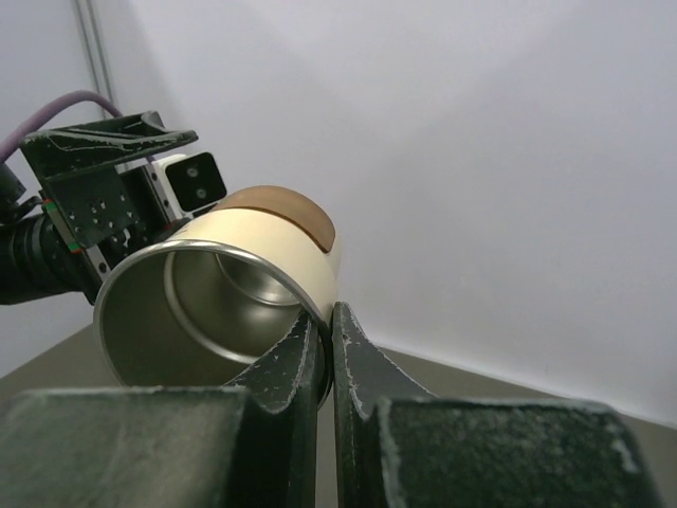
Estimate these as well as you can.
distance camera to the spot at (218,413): 3.3 cm
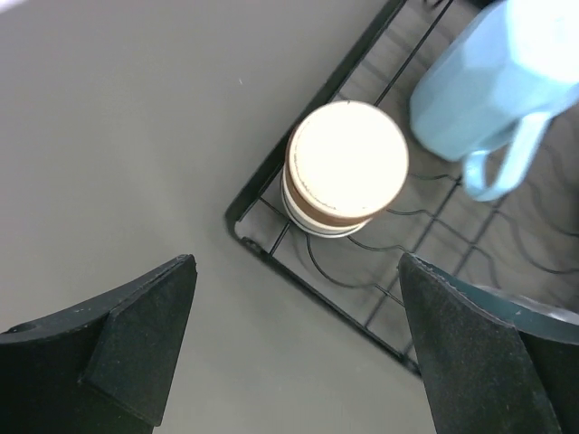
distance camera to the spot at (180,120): 30.1 cm
